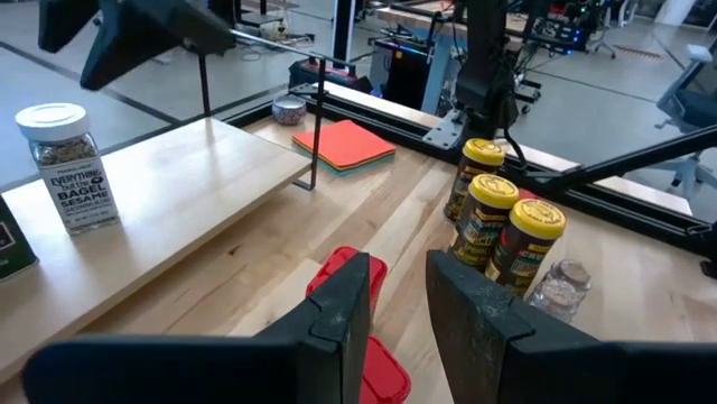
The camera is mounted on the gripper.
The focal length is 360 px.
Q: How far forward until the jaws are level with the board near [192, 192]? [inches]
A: Still 11.2in.
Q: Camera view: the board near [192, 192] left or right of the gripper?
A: Going by the photo, left.
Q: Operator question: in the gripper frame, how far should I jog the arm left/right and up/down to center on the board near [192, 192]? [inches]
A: Move 7.8in to the left and 2.7in down.
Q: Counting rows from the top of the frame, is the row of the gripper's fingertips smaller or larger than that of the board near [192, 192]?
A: The row number is larger for the gripper's fingertips.
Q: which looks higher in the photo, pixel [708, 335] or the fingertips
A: In the photo, the fingertips appear higher than pixel [708, 335].
